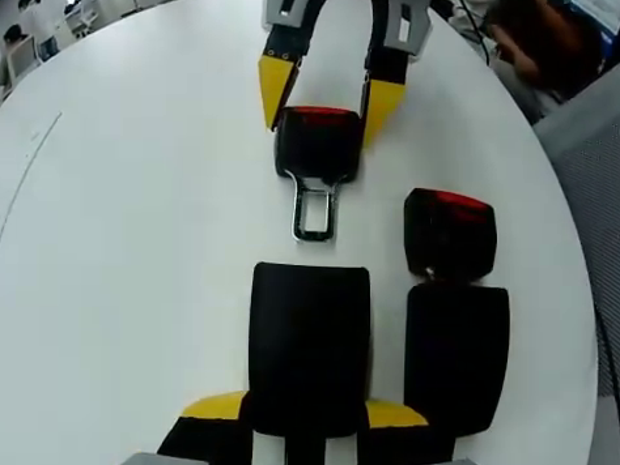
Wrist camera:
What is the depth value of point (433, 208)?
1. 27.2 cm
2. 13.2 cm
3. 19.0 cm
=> 2.
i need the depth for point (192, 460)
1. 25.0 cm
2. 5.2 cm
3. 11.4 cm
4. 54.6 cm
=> 2.
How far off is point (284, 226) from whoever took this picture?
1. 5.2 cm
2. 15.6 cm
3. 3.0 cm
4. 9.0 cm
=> 2.
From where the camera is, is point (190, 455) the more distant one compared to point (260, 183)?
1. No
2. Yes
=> 1.
